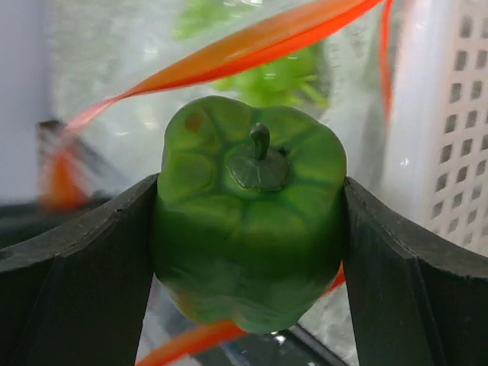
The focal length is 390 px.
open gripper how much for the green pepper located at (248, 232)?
6.0 centimetres

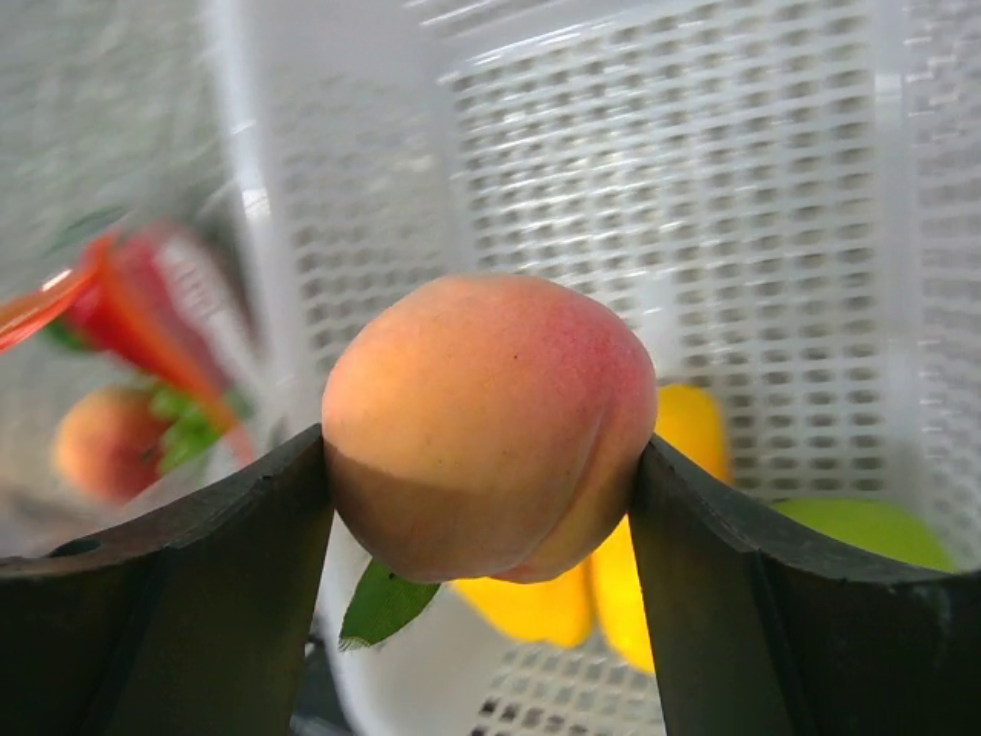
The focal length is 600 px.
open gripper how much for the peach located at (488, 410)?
6.7 centimetres

